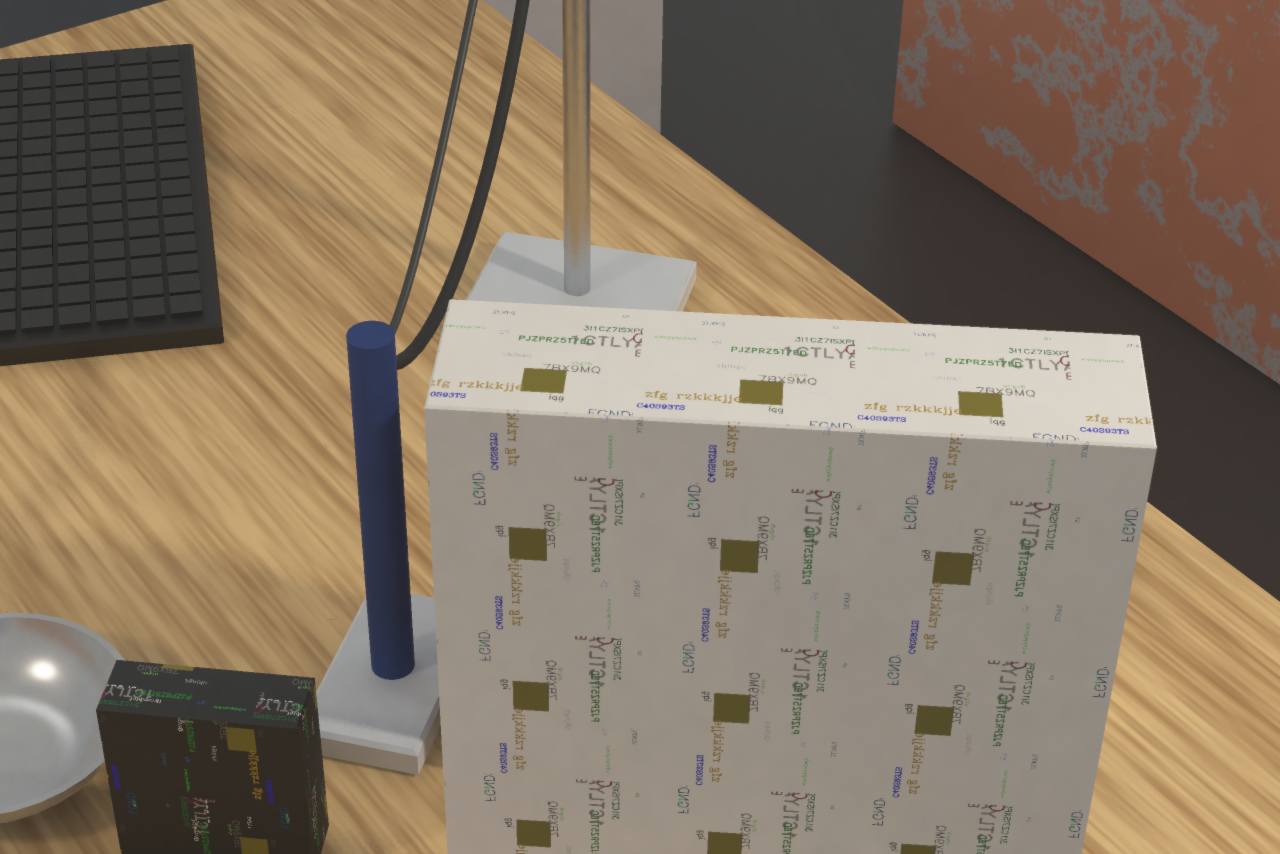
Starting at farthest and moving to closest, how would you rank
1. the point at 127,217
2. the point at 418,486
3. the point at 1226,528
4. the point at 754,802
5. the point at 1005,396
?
the point at 1226,528
the point at 127,217
the point at 418,486
the point at 754,802
the point at 1005,396

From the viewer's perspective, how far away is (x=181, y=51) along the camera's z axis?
4.850 feet

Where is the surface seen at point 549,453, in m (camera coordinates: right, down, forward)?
(-0.027, 0.008, 0.731)

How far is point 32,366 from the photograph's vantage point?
4.095ft

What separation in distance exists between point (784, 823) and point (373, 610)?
0.872 feet

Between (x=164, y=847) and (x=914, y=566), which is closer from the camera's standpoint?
(x=914, y=566)

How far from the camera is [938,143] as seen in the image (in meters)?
2.690

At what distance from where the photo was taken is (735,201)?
1380 mm

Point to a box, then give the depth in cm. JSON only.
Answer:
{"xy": [213, 760], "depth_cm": 94.4}

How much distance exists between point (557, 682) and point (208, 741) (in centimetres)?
20.6

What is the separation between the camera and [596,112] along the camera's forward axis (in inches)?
57.30

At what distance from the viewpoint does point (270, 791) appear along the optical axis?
95.1 cm

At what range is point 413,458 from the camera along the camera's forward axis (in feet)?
3.914

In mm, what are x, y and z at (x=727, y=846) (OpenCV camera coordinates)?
(30, 144, 833)

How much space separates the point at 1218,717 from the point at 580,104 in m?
0.429

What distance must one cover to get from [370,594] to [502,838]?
208 millimetres

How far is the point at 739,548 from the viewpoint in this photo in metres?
0.749

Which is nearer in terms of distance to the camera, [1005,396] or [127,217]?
[1005,396]
